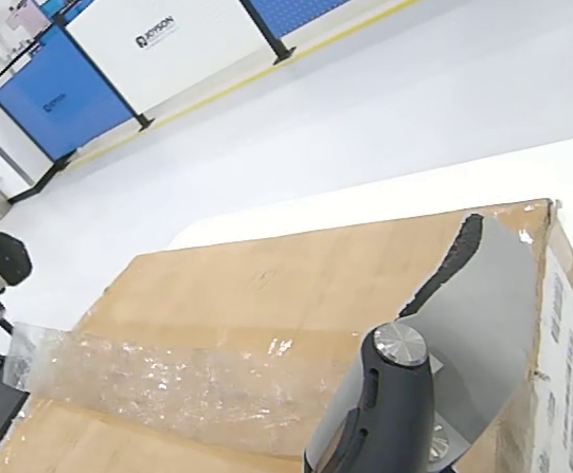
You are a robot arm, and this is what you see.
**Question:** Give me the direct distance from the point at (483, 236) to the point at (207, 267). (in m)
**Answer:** 0.29 m

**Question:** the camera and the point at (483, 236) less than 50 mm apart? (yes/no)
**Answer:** No.

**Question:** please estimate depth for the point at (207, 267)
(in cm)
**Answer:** I'd estimate 38 cm.

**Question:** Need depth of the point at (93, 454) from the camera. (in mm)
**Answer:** The camera is 297 mm from the point at (93, 454).

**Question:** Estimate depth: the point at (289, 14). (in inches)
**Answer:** Roughly 126 in from the viewpoint.

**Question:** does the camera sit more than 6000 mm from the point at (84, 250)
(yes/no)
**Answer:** No.

